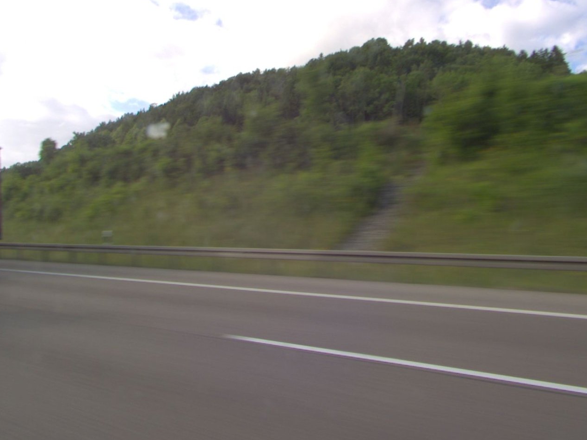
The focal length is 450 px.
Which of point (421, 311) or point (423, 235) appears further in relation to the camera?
point (423, 235)

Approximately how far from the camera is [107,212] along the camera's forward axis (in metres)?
27.8

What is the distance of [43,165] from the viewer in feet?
139

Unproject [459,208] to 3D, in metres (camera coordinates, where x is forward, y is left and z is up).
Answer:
(19.04, -6.74, 0.44)

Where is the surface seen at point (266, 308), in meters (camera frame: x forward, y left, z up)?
(8.30, 0.50, -1.56)

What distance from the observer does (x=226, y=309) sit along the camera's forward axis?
818cm

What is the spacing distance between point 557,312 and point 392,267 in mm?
7295

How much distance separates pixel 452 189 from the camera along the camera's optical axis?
18850 mm

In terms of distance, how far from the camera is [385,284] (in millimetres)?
11590

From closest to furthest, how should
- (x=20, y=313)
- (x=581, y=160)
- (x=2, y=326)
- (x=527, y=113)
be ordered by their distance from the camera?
(x=2, y=326) < (x=20, y=313) < (x=581, y=160) < (x=527, y=113)

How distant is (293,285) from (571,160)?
45.7 ft

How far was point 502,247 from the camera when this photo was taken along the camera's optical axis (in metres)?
15.5

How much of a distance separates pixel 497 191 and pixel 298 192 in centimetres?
1033

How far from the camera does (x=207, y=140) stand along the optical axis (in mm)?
33474

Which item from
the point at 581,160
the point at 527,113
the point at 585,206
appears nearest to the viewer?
the point at 585,206

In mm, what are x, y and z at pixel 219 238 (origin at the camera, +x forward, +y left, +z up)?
(20835, 3469, -807)

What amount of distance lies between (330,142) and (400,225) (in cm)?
1203

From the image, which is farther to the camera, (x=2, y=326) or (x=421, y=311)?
(x=421, y=311)

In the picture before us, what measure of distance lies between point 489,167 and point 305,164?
36.7ft

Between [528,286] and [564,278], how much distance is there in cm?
263

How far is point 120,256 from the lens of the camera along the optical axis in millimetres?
20733

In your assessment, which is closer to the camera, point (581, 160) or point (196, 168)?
point (581, 160)

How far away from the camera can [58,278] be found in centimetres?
1305
